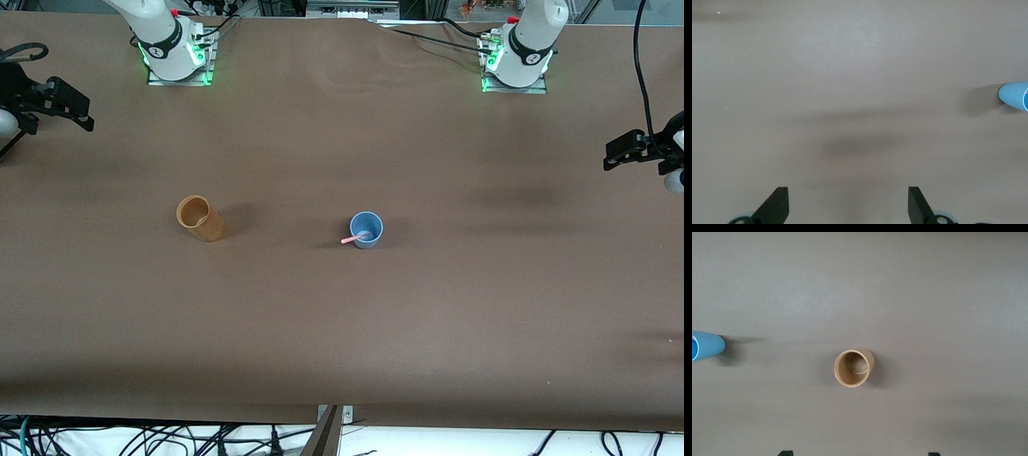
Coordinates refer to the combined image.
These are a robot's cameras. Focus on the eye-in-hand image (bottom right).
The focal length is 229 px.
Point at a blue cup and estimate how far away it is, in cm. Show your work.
Pixel: (705, 346)
Opposite edges: (707, 333), (707, 358)
Span in pixels = 358 - 333 = 25 px
Physical span ≈ 6.7 cm
Distance = focal length × physical span / span in pixels = 229 × 6.7 / 25 = 61.4 cm
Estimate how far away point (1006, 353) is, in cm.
60.1
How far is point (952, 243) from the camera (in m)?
0.557
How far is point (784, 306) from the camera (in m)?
0.618
